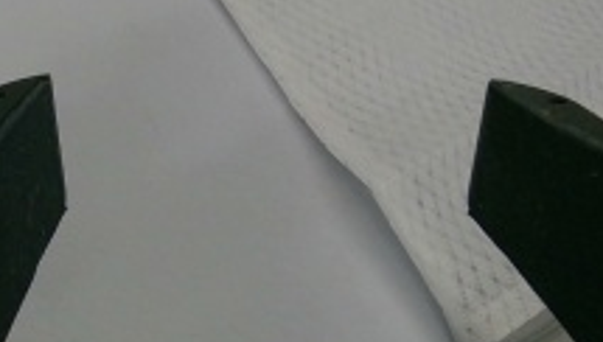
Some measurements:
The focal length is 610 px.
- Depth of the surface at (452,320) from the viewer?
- Estimated at 20.8 cm.
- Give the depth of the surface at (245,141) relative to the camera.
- That's 22.5 cm.
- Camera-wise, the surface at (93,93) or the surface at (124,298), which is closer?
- The surface at (124,298) is closer to the camera.
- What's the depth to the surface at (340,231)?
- Depth: 21.6 cm.
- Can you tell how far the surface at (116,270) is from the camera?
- It's 19.5 cm away.
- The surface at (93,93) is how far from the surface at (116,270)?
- About 6.9 cm apart.
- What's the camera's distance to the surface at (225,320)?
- Close to 19.5 cm.
